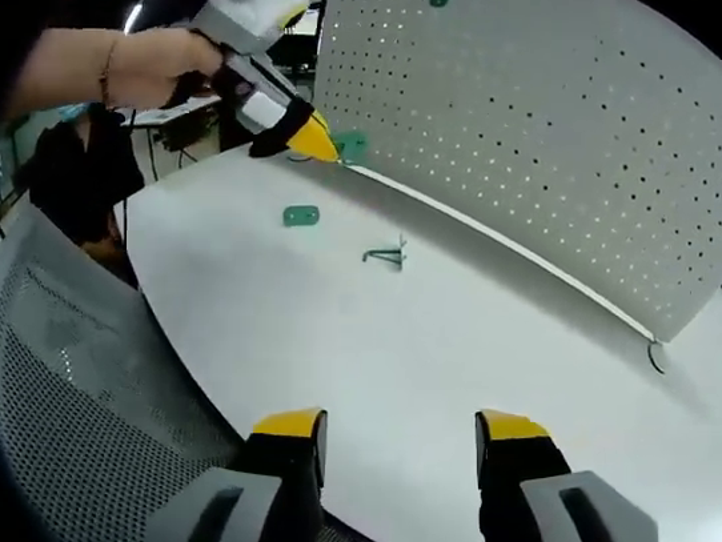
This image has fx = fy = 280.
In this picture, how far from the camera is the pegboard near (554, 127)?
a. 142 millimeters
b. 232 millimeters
b

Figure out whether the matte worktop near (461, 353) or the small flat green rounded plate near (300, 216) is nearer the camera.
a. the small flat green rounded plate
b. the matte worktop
b

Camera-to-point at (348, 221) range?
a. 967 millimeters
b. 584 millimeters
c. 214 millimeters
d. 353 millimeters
d

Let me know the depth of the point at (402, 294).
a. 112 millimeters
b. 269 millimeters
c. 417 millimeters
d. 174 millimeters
b

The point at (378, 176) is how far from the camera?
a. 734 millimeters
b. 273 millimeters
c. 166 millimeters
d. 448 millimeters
d

